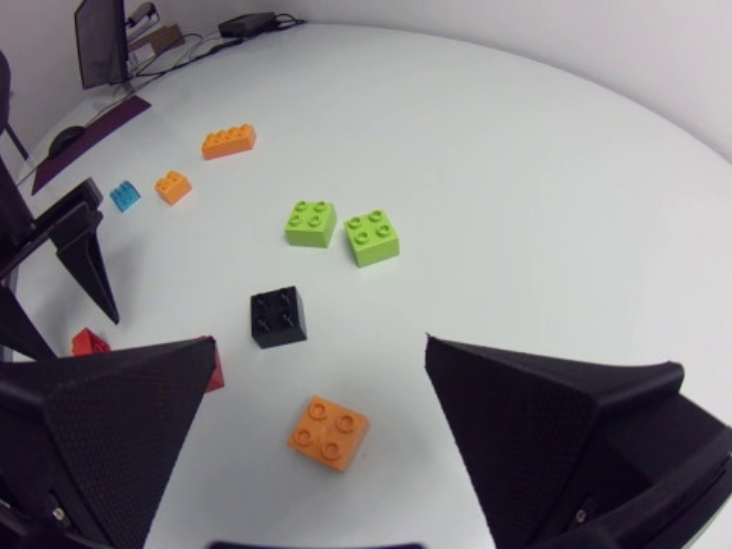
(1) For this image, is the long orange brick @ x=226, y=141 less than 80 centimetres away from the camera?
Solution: yep
